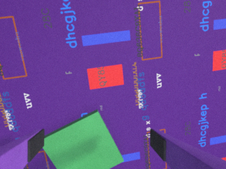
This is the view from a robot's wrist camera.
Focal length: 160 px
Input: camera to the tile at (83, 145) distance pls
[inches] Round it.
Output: 8 inches
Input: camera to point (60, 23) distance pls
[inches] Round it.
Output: 7 inches
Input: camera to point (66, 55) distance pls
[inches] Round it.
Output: 7 inches
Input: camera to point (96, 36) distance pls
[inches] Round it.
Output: 7 inches
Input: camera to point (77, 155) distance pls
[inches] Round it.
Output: 8 inches
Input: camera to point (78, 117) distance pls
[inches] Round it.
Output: 8 inches
